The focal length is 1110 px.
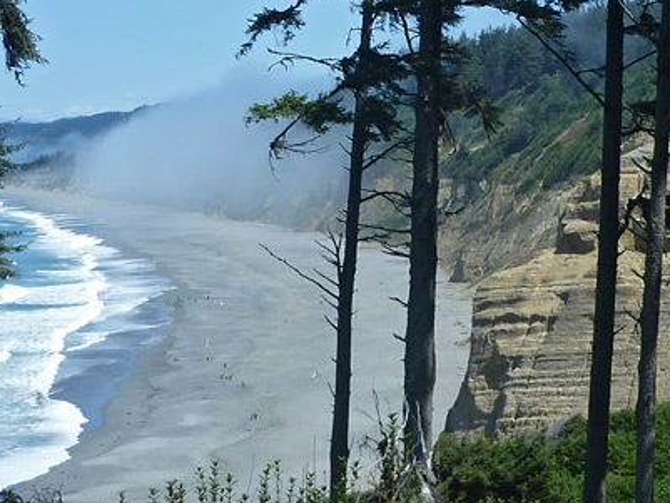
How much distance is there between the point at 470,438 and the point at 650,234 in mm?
11618

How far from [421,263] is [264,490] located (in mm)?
7178

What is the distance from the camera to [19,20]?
1426cm

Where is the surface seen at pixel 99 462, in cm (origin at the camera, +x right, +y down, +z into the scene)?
(-590, 530, 2789)

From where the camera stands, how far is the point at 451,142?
14359 millimetres

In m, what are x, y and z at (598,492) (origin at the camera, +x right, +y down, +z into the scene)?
(2.82, 2.57, 11.65)

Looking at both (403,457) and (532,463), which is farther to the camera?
(532,463)

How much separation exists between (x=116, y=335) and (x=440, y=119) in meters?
34.4

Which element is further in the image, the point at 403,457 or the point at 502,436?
the point at 502,436

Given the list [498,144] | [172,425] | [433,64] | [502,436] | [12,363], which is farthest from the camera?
[498,144]

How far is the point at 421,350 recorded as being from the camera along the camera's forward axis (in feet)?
43.6

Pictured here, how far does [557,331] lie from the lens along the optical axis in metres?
22.7

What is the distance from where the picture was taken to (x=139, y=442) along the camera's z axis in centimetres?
2979

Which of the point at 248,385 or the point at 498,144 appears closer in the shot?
the point at 248,385

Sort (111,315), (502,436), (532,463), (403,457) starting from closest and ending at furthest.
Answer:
(403,457) → (532,463) → (502,436) → (111,315)

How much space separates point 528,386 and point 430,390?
9.22 m

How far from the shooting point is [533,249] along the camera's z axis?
1960 inches

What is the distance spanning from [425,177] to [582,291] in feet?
33.5

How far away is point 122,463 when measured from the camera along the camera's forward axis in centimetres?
2765

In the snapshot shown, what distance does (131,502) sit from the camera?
2458 cm

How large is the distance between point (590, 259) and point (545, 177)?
36740mm

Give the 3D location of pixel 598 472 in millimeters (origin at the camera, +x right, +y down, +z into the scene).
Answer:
(2831, 2364, 11703)

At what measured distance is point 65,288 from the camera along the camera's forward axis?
60.7 meters
